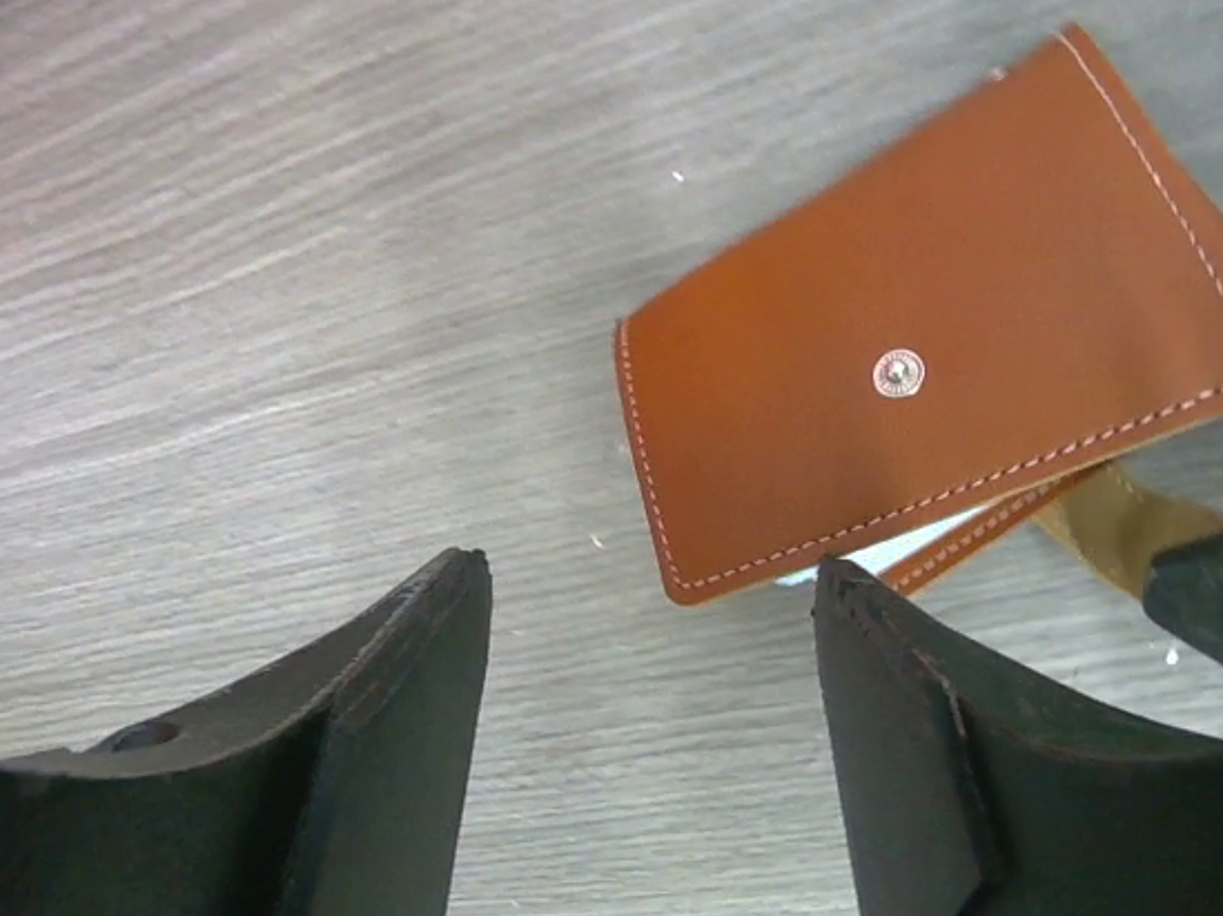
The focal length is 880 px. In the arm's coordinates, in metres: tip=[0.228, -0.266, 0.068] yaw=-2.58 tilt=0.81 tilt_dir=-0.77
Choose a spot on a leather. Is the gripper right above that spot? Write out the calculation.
Leather: at (1032, 246)
Where the gripper would land: (666, 569)
Offset right in the image ≈ 0.061 m
Offset up in the image ≈ 0.056 m
Image right, in the arm's axes = (cos(yaw), sin(yaw)) = (cos(-2.58), sin(-2.58)) = (-0.846, -0.533)
Image up, in the arm's axes = (-sin(yaw), cos(yaw)) = (0.533, -0.846)
Move = offset right * image right + offset up * image up = 0.061 * (-0.846, -0.533) + 0.056 * (0.533, -0.846) = (-0.022, -0.080) m
Target = tip + move = (0.228, -0.266) + (-0.022, -0.080) = (0.206, -0.346) m
Length of the move = sqrt((-0.022)^2 + (-0.080)^2) = 0.083 m
Lined up (within 0.02 m)? 0.083 >= 0.02, so no
